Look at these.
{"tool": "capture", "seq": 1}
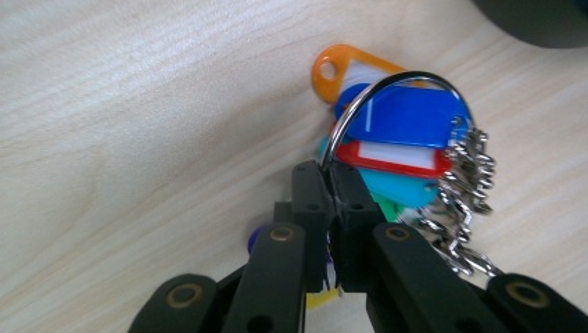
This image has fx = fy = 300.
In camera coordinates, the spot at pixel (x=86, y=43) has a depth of 9.6 centimetres.
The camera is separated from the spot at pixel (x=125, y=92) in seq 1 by 10.2 centimetres.
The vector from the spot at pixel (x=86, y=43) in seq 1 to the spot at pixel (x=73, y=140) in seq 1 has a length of 3.3 centimetres.
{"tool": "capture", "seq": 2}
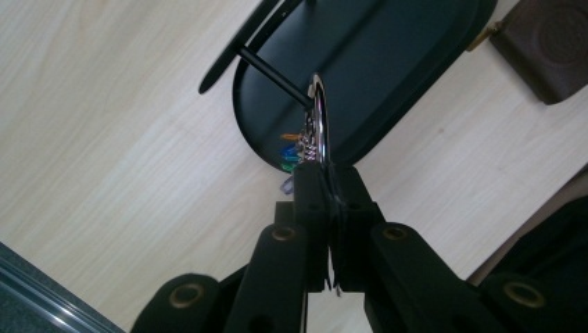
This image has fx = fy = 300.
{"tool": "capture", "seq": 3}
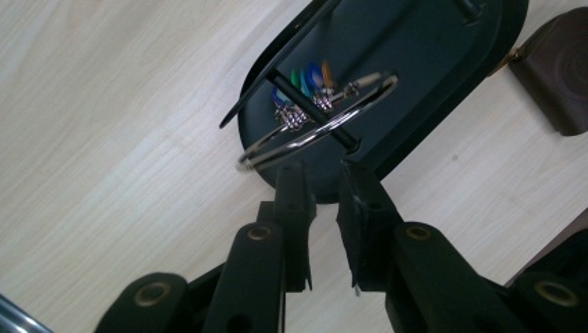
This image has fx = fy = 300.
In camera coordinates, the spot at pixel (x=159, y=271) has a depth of 29.5 centimetres.
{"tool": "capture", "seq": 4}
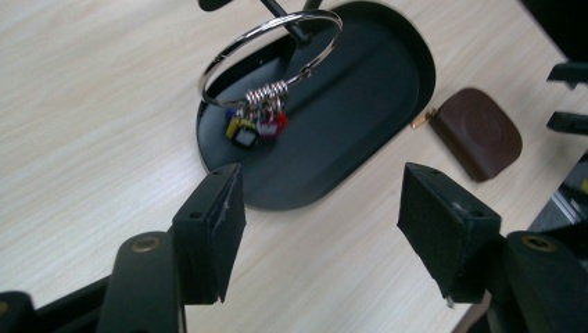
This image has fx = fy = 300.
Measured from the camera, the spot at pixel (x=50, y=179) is 25.3 centimetres away.
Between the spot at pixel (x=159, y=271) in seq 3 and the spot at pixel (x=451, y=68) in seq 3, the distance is 34.9 centimetres.
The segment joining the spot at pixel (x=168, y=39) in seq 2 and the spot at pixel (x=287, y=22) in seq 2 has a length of 11.9 centimetres.
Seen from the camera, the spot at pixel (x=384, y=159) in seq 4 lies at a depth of 34.1 centimetres.
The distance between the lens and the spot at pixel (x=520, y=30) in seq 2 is 28.7 centimetres.
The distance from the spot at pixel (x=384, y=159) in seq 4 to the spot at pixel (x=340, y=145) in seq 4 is 5.6 centimetres.
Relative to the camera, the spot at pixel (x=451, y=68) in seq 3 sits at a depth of 29.1 centimetres.
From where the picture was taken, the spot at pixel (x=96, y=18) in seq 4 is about 29.1 centimetres away.
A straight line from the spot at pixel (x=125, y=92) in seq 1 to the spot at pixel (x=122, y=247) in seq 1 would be 5.8 centimetres long.
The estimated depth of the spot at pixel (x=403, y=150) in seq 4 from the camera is 35.0 centimetres.
